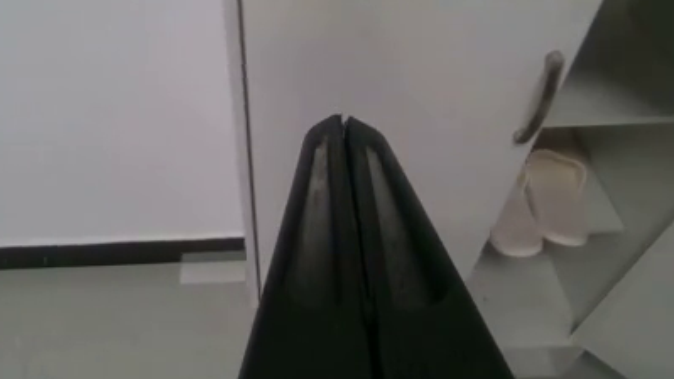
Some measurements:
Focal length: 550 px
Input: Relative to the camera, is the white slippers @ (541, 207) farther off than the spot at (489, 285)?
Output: no
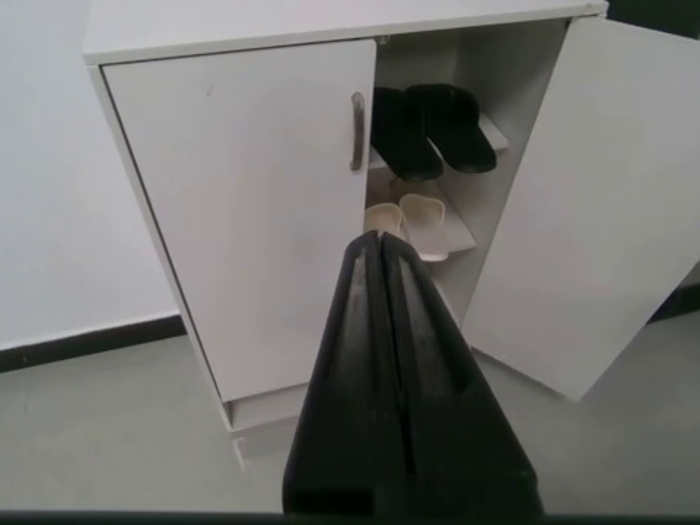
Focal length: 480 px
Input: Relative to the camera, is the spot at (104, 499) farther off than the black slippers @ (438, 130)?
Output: yes
